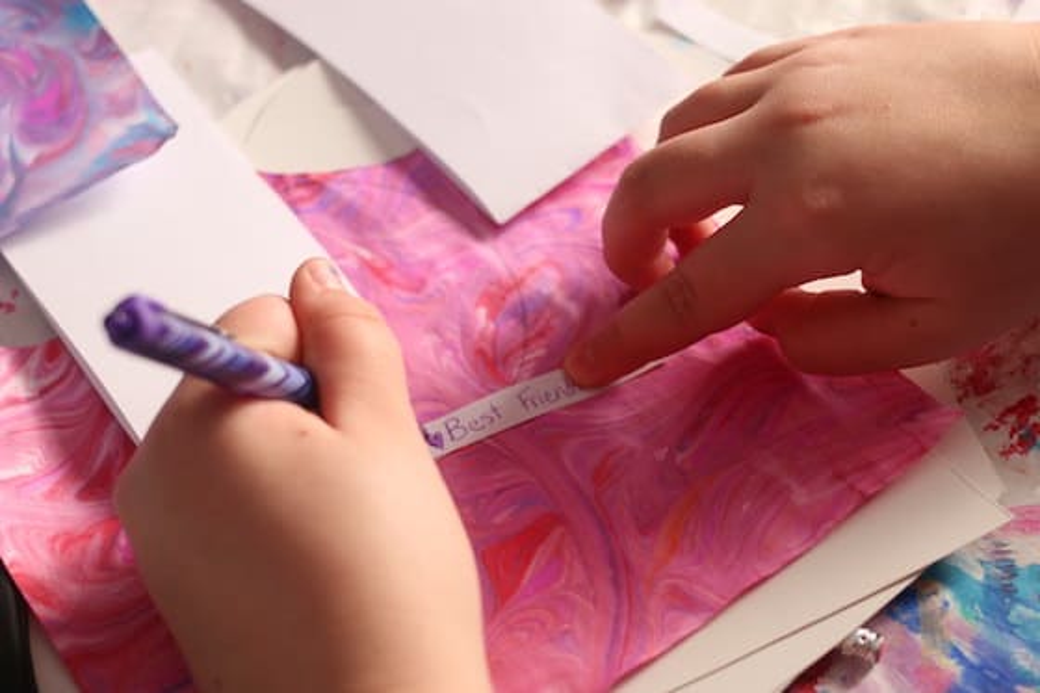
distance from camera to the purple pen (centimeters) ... 49.0
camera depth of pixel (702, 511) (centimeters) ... 64.1
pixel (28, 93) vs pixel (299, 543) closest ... pixel (299, 543)
